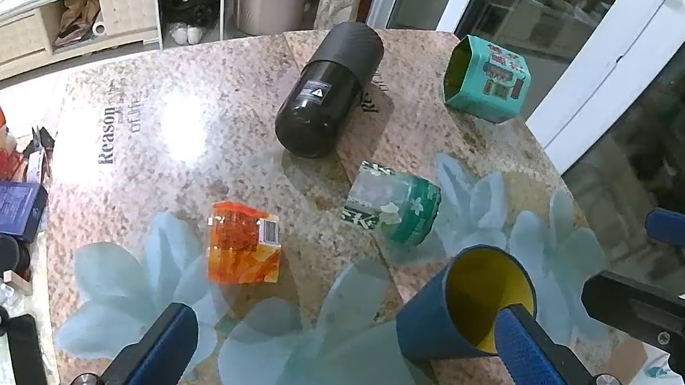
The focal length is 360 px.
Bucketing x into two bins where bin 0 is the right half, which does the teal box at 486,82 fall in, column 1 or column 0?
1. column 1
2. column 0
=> 2. column 0
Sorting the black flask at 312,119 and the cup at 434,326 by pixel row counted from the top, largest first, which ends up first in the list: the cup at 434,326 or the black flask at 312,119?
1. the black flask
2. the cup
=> 2. the cup
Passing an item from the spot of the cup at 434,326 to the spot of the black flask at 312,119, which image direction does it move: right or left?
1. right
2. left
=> 2. left
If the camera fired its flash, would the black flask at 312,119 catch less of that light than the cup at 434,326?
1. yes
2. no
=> 1. yes
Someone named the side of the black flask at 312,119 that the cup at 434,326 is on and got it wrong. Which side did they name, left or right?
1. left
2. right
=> 1. left
